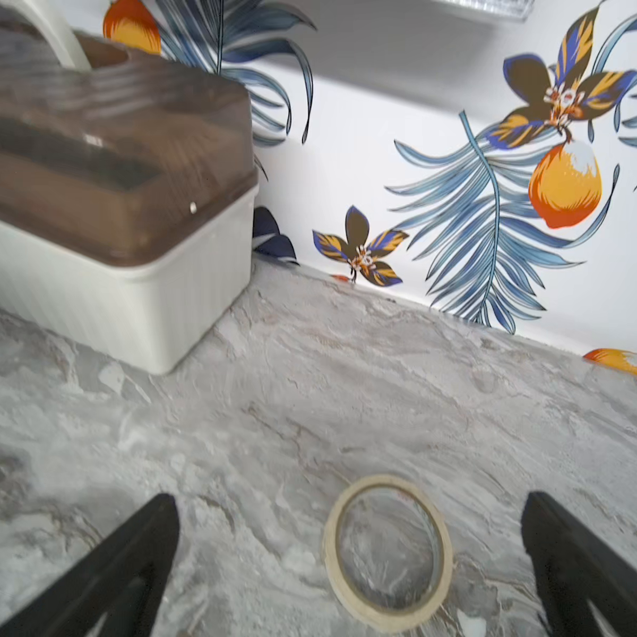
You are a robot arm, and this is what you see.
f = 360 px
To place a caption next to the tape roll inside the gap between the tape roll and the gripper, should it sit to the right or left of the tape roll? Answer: Left
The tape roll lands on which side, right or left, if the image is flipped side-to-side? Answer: Left
